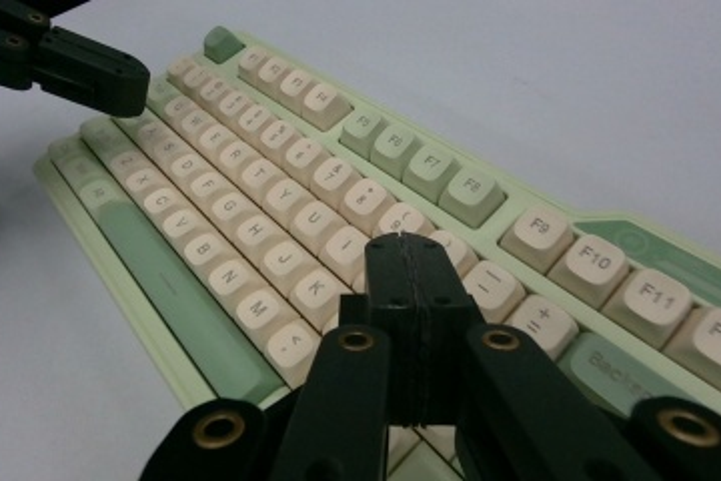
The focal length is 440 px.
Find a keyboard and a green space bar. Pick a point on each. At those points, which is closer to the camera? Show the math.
Keyboard: pixel (225, 195), depth: about 18.5 cm
Green space bar: pixel (233, 367), depth: about 14.0 cm
Compare the depths: 14.0 < 18.5
Closer: green space bar
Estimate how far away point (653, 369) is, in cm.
12.0
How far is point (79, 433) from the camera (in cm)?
16.2
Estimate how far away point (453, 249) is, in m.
0.145
